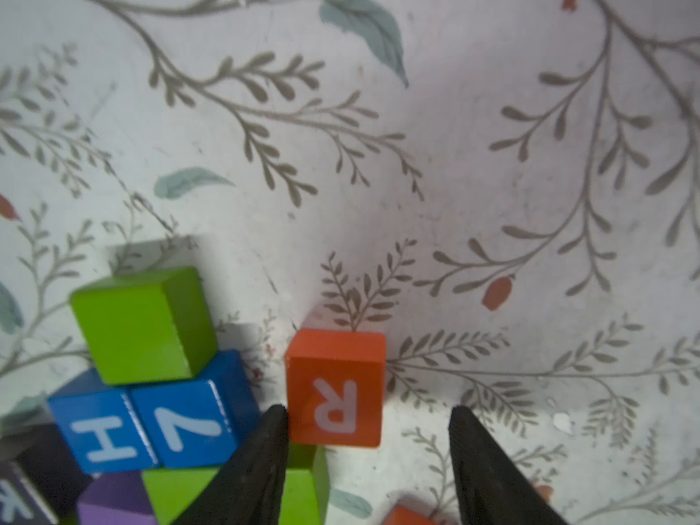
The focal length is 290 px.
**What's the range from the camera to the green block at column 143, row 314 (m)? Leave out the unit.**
0.084

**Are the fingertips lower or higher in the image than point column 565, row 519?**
higher

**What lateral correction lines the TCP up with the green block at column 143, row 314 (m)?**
0.065 left

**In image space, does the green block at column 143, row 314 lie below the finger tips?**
no

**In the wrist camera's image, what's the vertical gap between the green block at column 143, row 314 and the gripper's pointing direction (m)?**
0.037 up

